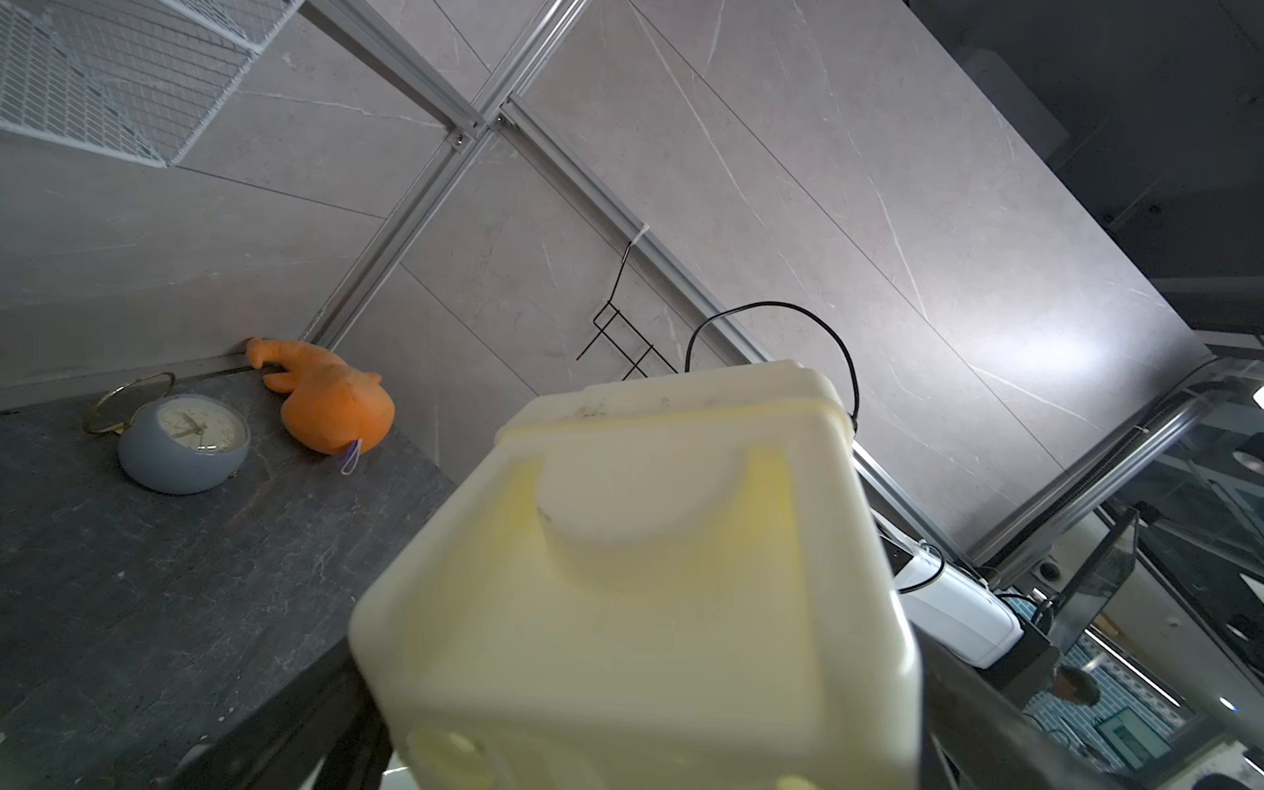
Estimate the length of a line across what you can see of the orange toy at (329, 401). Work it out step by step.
Actual span ≈ 22.1 cm
Opposite edges: (246, 343), (382, 438)
Span in pixels = √((382 − 246)² + (438 − 343)²) = 166 px
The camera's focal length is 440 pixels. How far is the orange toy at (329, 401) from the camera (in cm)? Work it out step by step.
Depth = focal length × actual span ÷ span in pixels = 440 × 22.1 ÷ 166 = 58.6 cm
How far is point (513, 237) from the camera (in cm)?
70.1
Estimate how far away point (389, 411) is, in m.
0.587
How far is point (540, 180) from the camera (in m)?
0.684
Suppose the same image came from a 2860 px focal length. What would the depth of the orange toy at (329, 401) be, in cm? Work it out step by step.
Depth = focal length × actual span ÷ span in pixels = 2860 × 22.1 ÷ 166 = 380.8 cm
